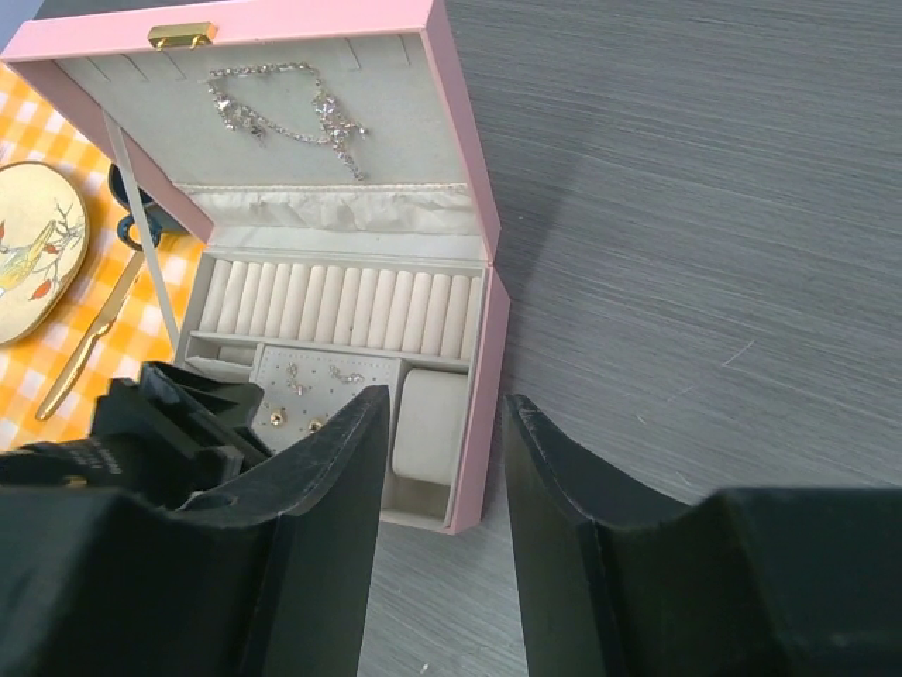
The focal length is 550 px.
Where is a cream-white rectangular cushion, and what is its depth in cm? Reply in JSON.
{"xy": [430, 423], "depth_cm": 34.8}
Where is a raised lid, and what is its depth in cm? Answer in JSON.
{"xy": [451, 127], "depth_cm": 25.6}
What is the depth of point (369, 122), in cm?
28.7
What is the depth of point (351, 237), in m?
0.39
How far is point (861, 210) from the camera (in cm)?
38.4
